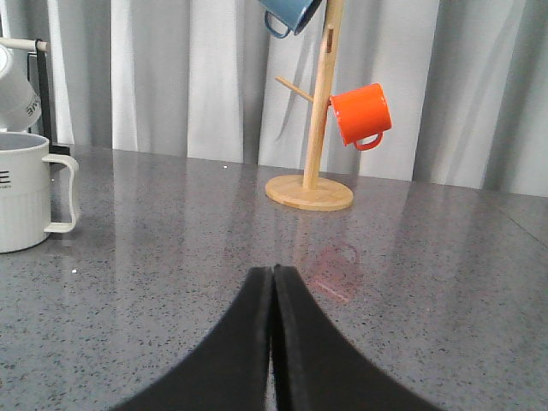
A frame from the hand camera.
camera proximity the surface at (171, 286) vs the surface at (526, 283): the surface at (171, 286)
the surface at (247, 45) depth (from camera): 0.72 metres
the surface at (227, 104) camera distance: 0.74 metres
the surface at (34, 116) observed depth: 0.60 metres
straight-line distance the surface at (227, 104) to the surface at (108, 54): 0.23 metres
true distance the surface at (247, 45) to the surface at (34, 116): 0.35 metres
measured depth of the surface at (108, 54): 0.76 metres
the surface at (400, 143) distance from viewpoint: 0.73 metres
